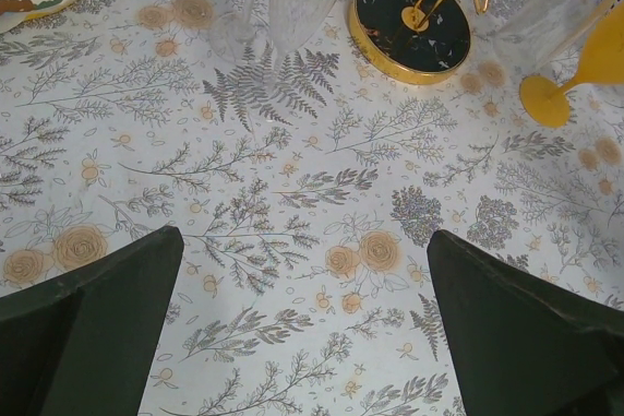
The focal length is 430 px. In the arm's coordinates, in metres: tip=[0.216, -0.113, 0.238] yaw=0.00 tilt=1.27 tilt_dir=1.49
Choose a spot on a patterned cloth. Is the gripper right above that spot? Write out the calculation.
Patterned cloth: at (303, 333)
Where the gripper would land: (232, 304)
Gap right in the picture ≈ 0.062 m
Gap up in the picture ≈ -0.023 m
Picture right, in the arm's axes = (cos(yaw), sin(yaw)) = (cos(0.00), sin(0.00)) = (1.000, 0.000)
Picture up, in the arm's axes = (-sin(yaw), cos(yaw)) = (0.000, 1.000)
Move = gap right · picture right + gap up · picture up = 0.062 · (1.000, 0.000) + (-0.023) · (0.000, 1.000) = (0.062, -0.023) m
Goal = tip + move = (0.216, -0.113) + (0.062, -0.023) = (0.278, -0.136) m
Length of the move = √(0.062² + (-0.023)²) = 0.066 m
Lined up (within 0.02 m)? 0.066 ≥ 0.02, so no
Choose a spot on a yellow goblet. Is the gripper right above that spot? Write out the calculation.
Yellow goblet: at (619, 52)
Where the gripper would land: (232, 304)
Gap right in the picture ≈ 0.350 m
Gap up in the picture ≈ 0.235 m
Picture right, in the arm's axes = (cos(yaw), sin(yaw)) = (cos(0.00), sin(0.00)) = (1.000, 0.000)
Picture up, in the arm's axes = (-sin(yaw), cos(yaw)) = (0.000, 1.000)
Move = gap right · picture right + gap up · picture up = 0.350 · (1.000, 0.000) + 0.235 · (0.000, 1.000) = (0.350, 0.235) m
Goal = tip + move = (0.216, -0.113) + (0.350, 0.235) = (0.566, 0.122) m
Length of the move = √(0.350² + 0.235²) = 0.422 m
Lined up (within 0.02 m)? 0.422 ≥ 0.02, so no
